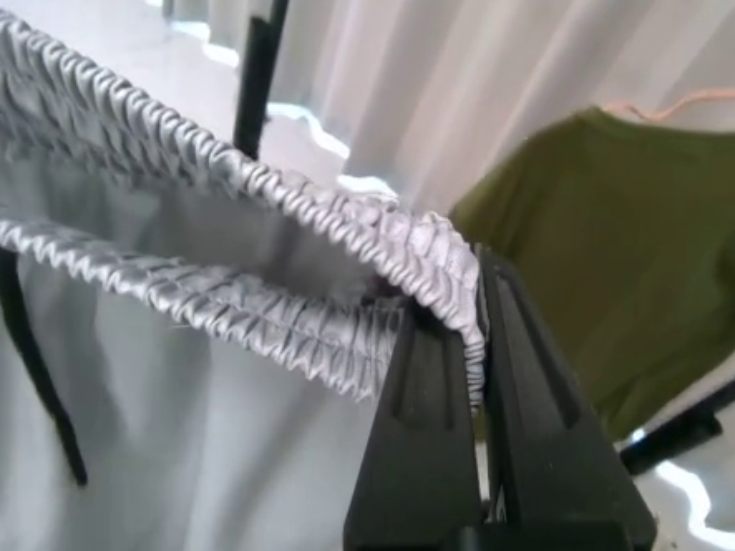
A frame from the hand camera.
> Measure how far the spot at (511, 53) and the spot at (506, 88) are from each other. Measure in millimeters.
83
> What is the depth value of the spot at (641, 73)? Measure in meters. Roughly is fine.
1.07
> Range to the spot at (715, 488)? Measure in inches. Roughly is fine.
53
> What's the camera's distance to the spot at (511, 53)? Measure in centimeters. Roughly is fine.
126
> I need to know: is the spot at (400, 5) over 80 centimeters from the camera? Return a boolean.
True
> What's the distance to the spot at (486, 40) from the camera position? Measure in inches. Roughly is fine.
51
